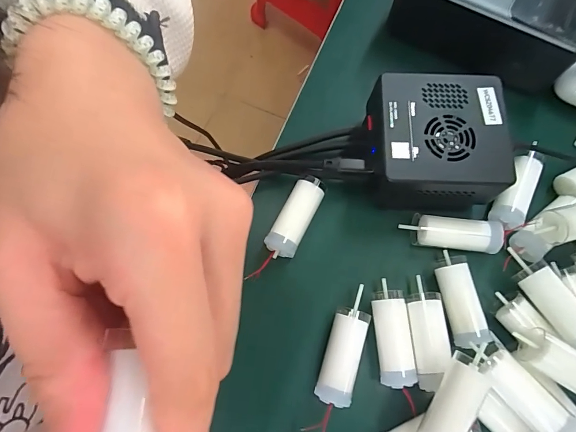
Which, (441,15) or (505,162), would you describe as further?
(441,15)

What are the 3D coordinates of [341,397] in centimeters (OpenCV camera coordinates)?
(3.0, 10.1, 20.6)

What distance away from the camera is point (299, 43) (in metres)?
1.214

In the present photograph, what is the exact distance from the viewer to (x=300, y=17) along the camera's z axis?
3.596ft

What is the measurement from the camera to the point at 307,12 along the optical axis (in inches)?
41.93

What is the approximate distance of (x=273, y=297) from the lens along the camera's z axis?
0.814ft

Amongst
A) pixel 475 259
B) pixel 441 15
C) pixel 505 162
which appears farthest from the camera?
pixel 441 15

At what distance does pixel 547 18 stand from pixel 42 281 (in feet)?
1.015

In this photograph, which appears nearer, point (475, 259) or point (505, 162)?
point (505, 162)

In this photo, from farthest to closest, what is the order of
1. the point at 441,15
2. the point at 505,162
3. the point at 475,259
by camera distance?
1. the point at 441,15
2. the point at 475,259
3. the point at 505,162

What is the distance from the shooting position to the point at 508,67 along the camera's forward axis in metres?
0.272

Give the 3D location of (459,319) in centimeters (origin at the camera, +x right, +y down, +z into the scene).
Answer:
(10.2, 6.2, 22.0)

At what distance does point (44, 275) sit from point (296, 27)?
3.972ft

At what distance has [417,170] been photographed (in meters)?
0.212

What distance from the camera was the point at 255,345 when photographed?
24.3cm

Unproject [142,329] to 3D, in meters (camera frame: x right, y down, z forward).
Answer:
(-0.033, 0.026, 0.086)

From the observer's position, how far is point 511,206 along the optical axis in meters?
0.237

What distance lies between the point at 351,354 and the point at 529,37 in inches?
9.23

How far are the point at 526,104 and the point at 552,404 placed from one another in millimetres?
216

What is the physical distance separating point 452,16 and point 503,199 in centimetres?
13.3

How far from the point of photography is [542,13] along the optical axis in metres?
0.242

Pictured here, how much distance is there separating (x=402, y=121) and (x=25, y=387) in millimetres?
277

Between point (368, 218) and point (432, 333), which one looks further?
point (368, 218)
